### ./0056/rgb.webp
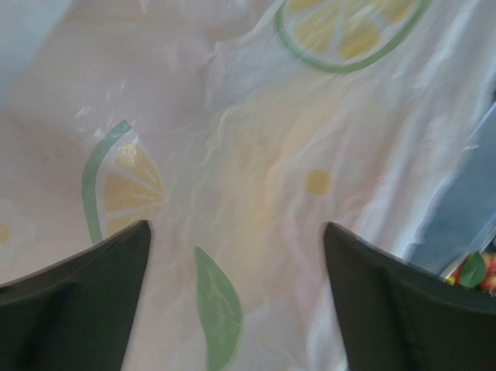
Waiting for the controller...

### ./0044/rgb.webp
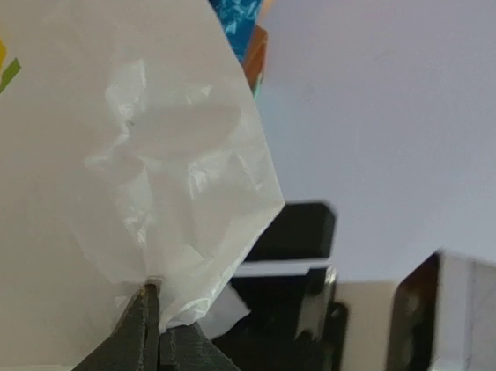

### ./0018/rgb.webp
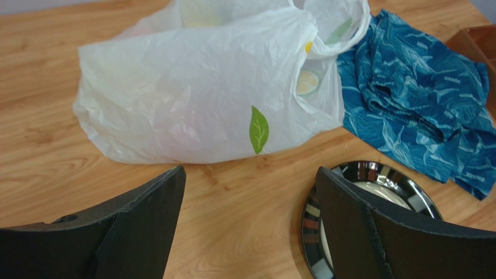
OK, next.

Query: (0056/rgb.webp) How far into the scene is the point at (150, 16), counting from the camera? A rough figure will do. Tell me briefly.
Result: The camera is 8 inches from the point at (150, 16).
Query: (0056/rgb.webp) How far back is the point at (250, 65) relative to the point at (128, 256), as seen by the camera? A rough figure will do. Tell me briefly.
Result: 5 inches more distance.
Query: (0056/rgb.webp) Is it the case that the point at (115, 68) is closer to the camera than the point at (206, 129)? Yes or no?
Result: Yes
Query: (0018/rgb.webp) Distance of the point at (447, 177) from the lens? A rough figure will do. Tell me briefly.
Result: Roughly 16 inches from the viewpoint.
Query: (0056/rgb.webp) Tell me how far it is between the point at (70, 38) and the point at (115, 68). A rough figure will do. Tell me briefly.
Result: 1 inch
